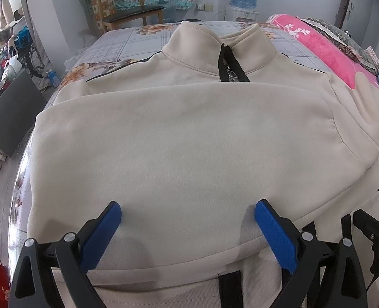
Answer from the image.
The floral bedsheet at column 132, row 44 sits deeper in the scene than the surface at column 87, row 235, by 21.2 cm.
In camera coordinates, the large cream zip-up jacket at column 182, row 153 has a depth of 12.8 cm.
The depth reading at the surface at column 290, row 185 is 10.5 cm.
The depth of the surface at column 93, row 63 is 23.9 cm.
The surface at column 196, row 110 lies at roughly 14.3 cm from the camera.
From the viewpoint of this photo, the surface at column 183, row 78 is 18.2 cm away.
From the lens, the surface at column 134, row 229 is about 9.5 cm away.
